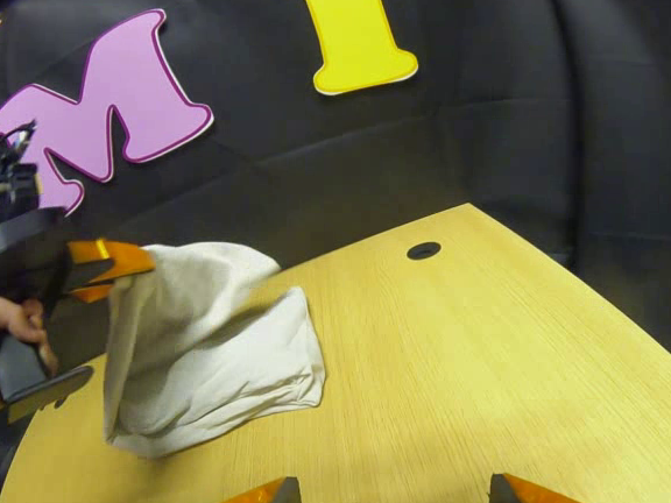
Depth comparison of the spot at column 253, row 326 and the spot at column 630, row 494: the farther is the spot at column 253, row 326.
From the camera's viewpoint, the closer of the spot at column 401, row 68 and the spot at column 627, row 422 is the spot at column 627, row 422.
Judging by eye, the spot at column 661, row 224 is 47.7 cm from the camera.
Out of the spot at column 422, row 432 and the spot at column 509, row 132, the one further from the camera is the spot at column 509, row 132.
The direct distance between the spot at column 253, row 326 and the spot at column 627, row 422 works out to 48.7 cm.
